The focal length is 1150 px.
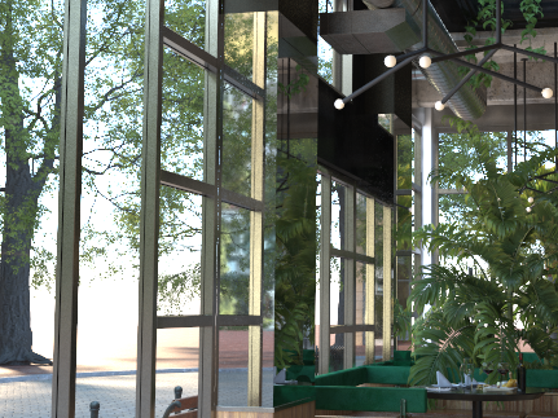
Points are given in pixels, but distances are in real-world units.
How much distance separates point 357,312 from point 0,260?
6550mm

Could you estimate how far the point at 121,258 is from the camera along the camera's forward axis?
237 inches

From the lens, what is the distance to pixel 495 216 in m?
10.9

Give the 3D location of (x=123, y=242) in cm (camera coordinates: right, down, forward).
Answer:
(-81, 18, 605)

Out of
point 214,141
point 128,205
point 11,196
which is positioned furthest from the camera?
point 214,141

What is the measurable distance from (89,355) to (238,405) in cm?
172

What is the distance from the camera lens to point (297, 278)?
766cm

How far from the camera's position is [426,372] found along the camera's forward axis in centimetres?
1055

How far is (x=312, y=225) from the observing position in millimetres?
8074

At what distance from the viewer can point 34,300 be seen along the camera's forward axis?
5.12 metres

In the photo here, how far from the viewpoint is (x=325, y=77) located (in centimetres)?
1003

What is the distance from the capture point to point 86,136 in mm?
5634

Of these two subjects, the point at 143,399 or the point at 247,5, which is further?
the point at 247,5

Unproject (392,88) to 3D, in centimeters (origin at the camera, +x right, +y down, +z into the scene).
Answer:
(111, -117, 1115)

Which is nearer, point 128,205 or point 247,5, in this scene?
point 128,205

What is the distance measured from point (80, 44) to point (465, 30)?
618 cm

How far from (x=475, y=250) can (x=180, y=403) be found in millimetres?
5055

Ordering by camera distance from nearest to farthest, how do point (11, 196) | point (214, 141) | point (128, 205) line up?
point (11, 196), point (128, 205), point (214, 141)

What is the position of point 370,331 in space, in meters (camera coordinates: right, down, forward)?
(0.88, 1.18, 11.01)

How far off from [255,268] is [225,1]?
1733 mm

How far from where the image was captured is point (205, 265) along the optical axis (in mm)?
7227

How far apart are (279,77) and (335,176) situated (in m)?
3.18

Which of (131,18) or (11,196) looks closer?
(11,196)
